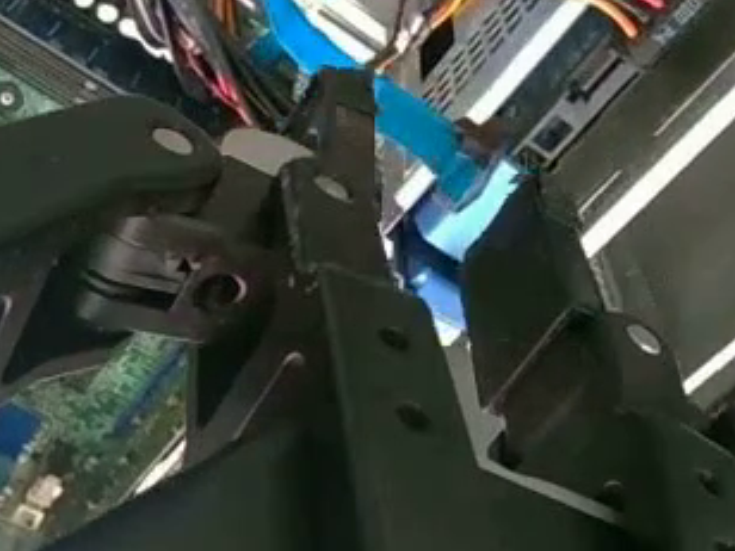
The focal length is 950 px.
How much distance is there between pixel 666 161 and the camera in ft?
0.671

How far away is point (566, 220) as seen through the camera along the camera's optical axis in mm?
144

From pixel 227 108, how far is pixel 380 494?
0.248 meters

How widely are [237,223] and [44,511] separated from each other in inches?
14.50

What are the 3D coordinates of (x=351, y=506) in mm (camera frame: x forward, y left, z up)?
(71, 1, -17)

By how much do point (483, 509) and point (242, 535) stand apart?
19mm

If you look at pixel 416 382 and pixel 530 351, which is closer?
pixel 416 382

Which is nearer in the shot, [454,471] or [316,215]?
[454,471]

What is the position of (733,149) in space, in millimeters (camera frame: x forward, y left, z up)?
(291, -113, 39)

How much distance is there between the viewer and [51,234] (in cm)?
8.8

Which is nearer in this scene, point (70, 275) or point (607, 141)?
point (70, 275)

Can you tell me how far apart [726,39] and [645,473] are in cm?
12.9

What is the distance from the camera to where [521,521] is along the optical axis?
85mm

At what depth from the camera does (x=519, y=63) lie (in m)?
0.201

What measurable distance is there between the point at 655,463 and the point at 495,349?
4.3 cm

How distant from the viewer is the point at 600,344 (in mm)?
117

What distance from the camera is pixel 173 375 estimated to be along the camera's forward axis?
0.406 m

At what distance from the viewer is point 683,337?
0.260 metres

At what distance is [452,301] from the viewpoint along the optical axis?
22.0 centimetres

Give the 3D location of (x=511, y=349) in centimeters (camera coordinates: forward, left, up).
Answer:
(12.9, -2.0, -1.0)

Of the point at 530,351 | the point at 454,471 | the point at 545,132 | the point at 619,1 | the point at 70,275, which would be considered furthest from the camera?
the point at 545,132

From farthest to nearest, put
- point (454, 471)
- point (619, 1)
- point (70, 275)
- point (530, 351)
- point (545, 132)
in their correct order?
1. point (545, 132)
2. point (619, 1)
3. point (530, 351)
4. point (70, 275)
5. point (454, 471)
